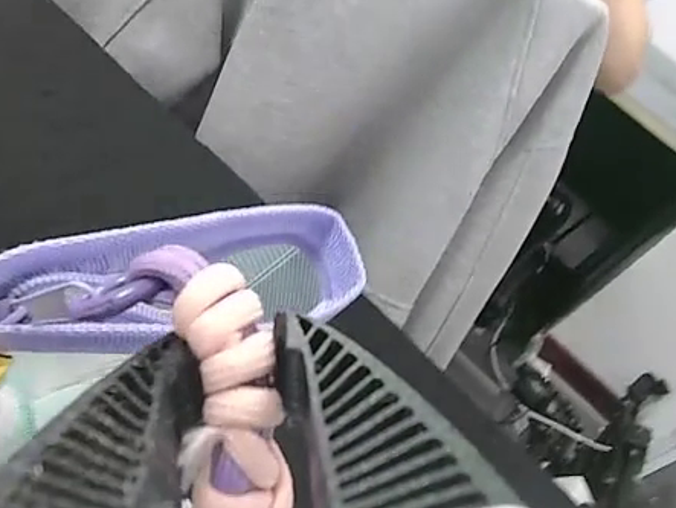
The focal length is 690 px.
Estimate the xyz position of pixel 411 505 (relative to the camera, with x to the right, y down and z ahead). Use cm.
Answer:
(0.9, 3.1, 8.8)

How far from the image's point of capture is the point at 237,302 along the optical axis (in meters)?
0.131

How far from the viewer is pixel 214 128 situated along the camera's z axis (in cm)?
62.1

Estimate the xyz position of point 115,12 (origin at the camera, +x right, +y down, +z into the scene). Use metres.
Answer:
(-0.200, -0.217, 0.601)

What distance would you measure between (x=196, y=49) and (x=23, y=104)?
0.174 m

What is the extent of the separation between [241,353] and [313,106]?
1.599 ft

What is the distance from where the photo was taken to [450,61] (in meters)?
0.567

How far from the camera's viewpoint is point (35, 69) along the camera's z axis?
1.668 feet

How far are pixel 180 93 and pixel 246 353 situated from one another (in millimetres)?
536

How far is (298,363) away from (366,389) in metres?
0.017

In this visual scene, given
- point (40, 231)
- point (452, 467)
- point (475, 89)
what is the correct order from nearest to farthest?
point (452, 467) → point (40, 231) → point (475, 89)

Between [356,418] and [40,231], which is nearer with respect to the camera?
[356,418]

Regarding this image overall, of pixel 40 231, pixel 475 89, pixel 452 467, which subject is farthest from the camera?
pixel 475 89

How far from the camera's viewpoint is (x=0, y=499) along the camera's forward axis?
8.3 cm

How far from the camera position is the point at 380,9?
1.795 ft

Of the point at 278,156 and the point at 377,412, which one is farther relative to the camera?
the point at 278,156

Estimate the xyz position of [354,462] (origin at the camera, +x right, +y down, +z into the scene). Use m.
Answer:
(0.002, 0.028, 0.095)

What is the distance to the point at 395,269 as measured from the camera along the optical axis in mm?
652

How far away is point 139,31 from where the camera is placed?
1.975ft

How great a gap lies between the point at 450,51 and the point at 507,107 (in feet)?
0.214

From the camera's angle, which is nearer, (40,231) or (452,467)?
(452,467)

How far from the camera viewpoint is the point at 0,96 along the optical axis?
1.544 ft

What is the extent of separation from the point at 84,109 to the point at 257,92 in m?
0.153
